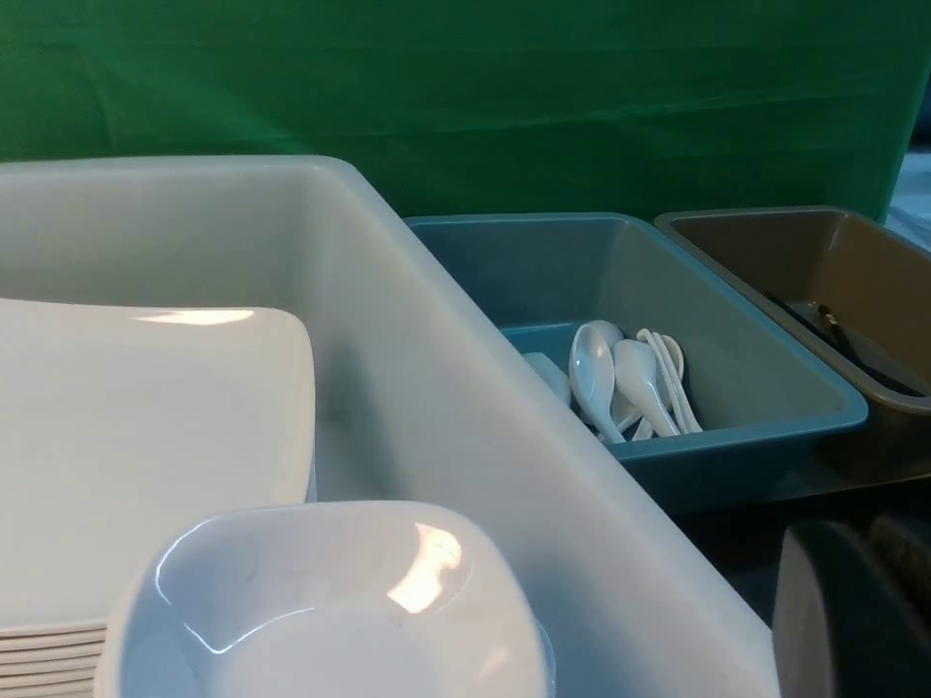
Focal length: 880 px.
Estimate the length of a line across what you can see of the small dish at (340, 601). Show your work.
Actual size ~ 12.8 cm
Edges: (120, 601), (526, 601)
Size in the image = 526 - 120 = 406 px
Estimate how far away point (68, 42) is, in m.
0.514
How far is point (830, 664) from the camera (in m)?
0.092
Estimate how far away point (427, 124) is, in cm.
62.7
